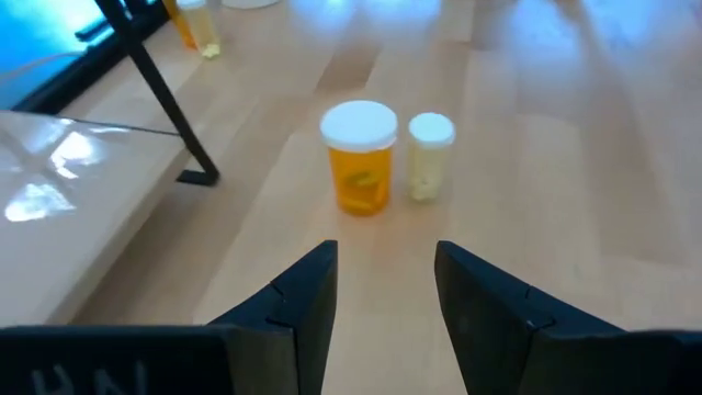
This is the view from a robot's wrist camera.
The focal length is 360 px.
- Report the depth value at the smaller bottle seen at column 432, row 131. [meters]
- 0.21 m
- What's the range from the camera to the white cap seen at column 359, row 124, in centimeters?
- 21 cm
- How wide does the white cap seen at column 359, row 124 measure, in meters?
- 0.04 m
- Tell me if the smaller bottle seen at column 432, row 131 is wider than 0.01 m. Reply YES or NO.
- YES
